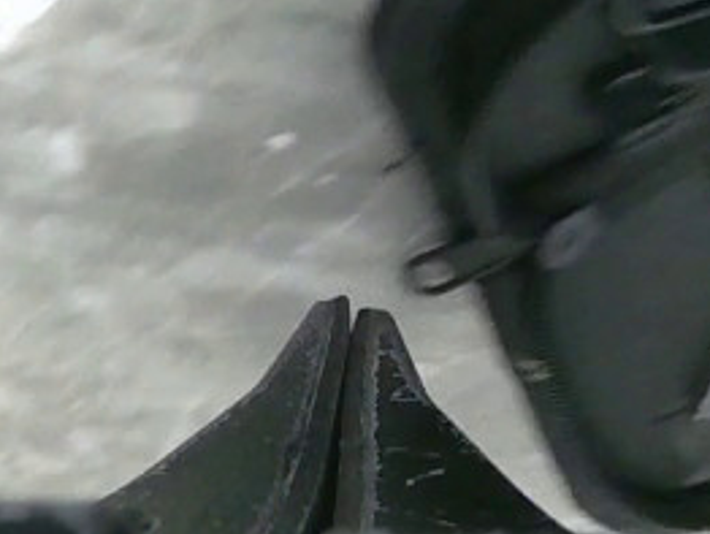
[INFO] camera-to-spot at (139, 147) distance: 17.3 centimeters
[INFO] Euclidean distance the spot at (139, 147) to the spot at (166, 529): 10.9 centimeters
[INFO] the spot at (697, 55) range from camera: 16.4 centimeters
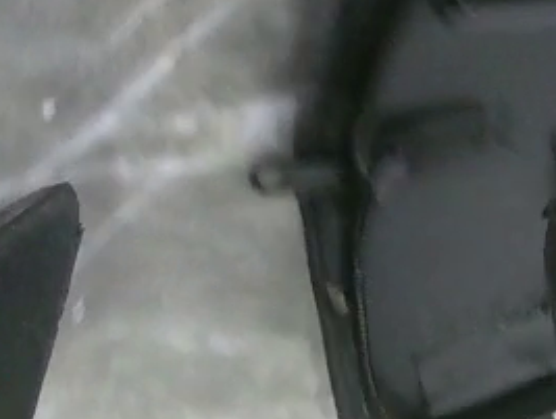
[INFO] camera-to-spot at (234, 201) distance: 19.4 centimeters
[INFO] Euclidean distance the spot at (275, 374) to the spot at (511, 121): 9.3 centimeters
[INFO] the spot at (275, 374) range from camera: 22.7 centimeters
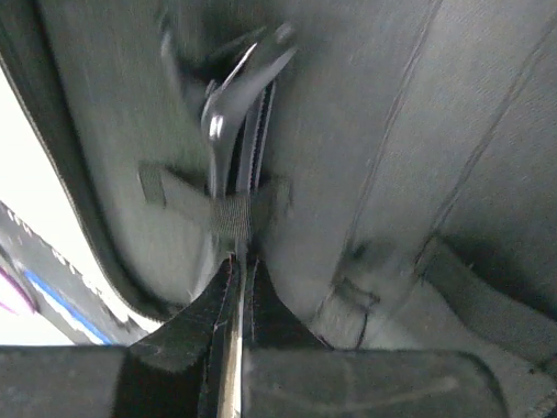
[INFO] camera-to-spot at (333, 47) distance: 10.7 centimeters
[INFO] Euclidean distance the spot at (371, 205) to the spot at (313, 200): 1.9 centimeters
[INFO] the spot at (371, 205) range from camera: 12.9 centimeters
